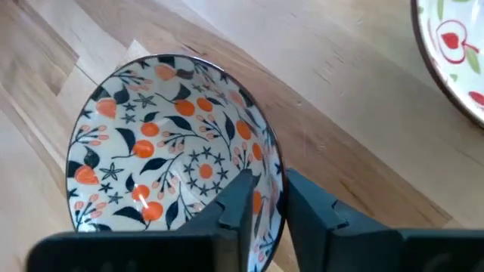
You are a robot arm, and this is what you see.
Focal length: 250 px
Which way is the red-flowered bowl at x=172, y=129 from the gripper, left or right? Left.
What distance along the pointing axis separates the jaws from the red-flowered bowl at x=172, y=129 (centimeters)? ~4.8 centimeters.
